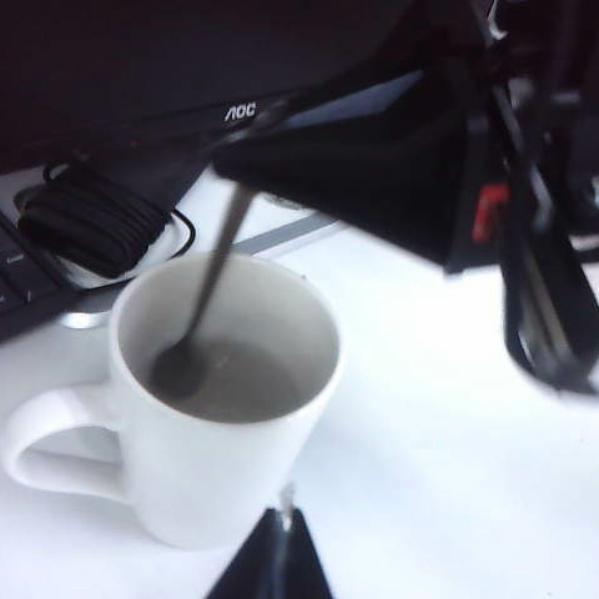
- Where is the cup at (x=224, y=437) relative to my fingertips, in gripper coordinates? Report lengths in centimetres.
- left: 2.8 centimetres, down: 4.3 centimetres, forward: 6.8 centimetres
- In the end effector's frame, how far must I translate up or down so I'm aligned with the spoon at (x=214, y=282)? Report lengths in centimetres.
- down: 2.3 centimetres
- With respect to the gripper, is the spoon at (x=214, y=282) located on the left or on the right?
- left
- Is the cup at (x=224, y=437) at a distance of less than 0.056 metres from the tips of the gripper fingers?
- no
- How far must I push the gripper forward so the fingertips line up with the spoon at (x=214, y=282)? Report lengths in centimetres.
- 13.5 centimetres
